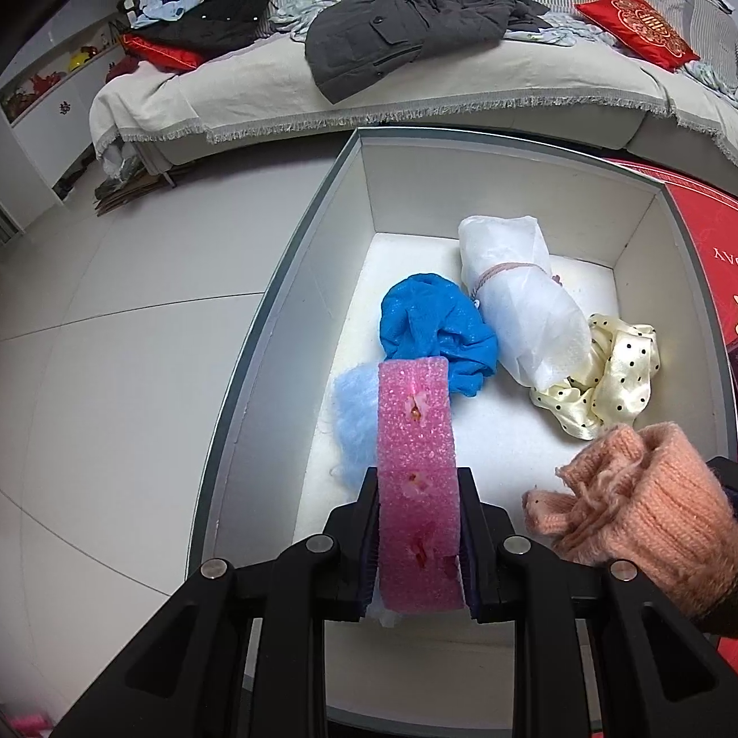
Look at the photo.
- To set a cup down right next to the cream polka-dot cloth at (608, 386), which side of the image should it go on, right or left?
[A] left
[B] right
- B
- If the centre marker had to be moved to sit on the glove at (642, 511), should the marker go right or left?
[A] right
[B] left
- A
